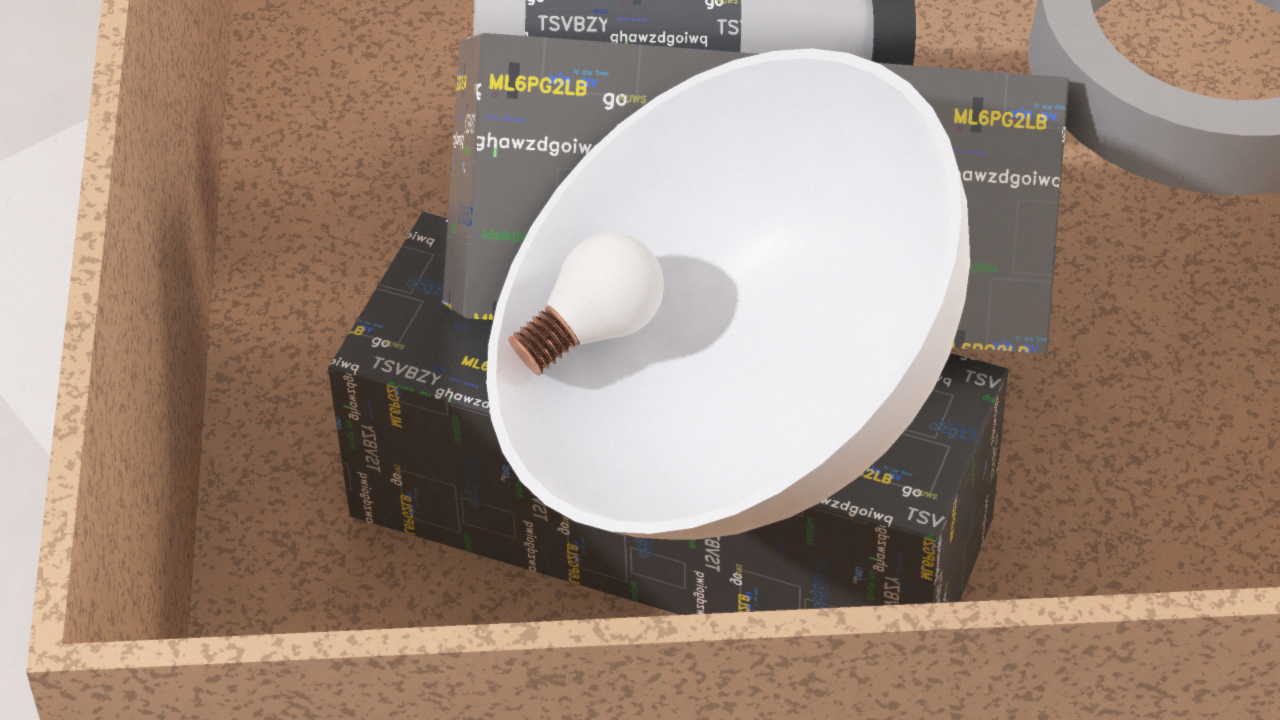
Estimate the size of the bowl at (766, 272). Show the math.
Real span: about 14.1 cm
Opposite edges: (540, 499), (931, 108)
Span in pixels = sqrt((931 - 540)^2 + (499 - 108)^2) = 553 px
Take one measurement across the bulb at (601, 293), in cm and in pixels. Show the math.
Real span: about 4.5 cm
Opposite edges: (528, 367), (648, 248)
Span in pixels = sqrt((648 - 528)^2 + (367 - 248)^2) = 169 px
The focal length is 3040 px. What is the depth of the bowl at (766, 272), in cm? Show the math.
Depth = focal length * real span / span in pixels = 3040 * 14.1 / 553 = 77.5 cm
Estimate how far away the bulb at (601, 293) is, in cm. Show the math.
Depth = focal length * real span / span in pixels = 3040 * 4.5 / 169 = 80.9 cm
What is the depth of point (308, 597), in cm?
91.6
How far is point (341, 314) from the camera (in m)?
0.993
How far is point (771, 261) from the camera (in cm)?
83.9
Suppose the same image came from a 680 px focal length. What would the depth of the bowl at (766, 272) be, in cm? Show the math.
Depth = focal length * real span / span in pixels = 680 * 14.1 / 553 = 17.3 cm
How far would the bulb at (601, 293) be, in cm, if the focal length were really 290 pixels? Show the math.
Depth = focal length * real span / span in pixels = 290 * 4.5 / 169 = 7.7 cm
